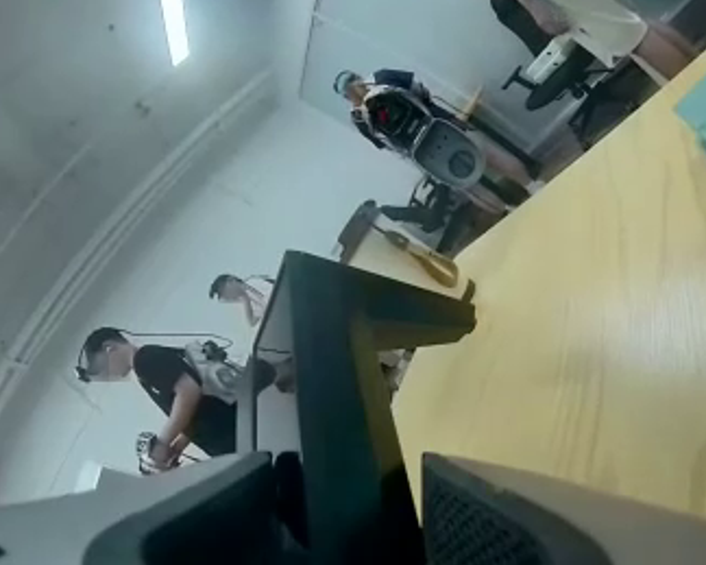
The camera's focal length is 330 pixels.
How far apart, point to point, are the spot at pixel (81, 269) and the spot at pixel (101, 243)?
Options: 0.28m | 0.14m | 0.57m | 0.07m
=> 0.28m
is the camera less than 1m away from the spot at pixel (101, 243)
Options: No | Yes
=> No
In terms of distance to the camera, which is greater: the spot at pixel (81, 269) or the spot at pixel (323, 171)?
Options: the spot at pixel (81, 269) | the spot at pixel (323, 171)
=> the spot at pixel (323, 171)
If you stretched a string from the spot at pixel (249, 223) straight to the spot at pixel (325, 483), how long would it be?
Options: 3.34m | 5.04m
=> 3.34m
please estimate depth for the spot at pixel (600, 293)
Options: 0.11m | 0.22m
=> 0.22m
Any idea how far the spot at pixel (323, 171) is from the spot at pixel (297, 289)?
Options: 6.98m | 3.64m | 13.39m
=> 3.64m
Can you see whether the spot at pixel (249, 223) or the spot at pixel (297, 289) is farther from the camera?
Options: the spot at pixel (249, 223) | the spot at pixel (297, 289)
=> the spot at pixel (249, 223)
Estimate depth: the spot at pixel (325, 483).
Options: 0.09m | 0.06m | 0.14m
=> 0.09m
